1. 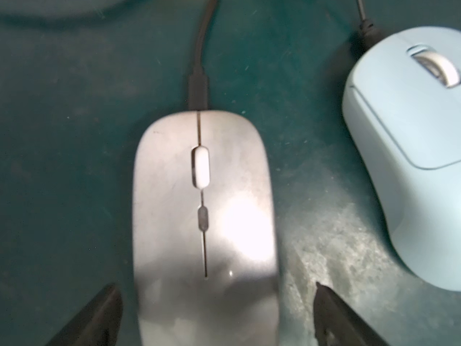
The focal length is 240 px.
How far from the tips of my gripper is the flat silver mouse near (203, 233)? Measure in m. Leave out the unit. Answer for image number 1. 0.026
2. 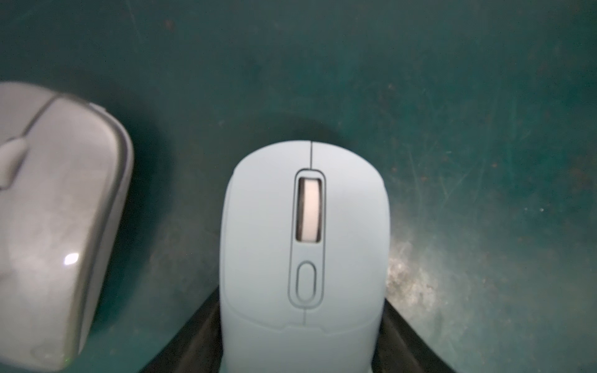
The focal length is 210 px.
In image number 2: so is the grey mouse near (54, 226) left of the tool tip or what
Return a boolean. true
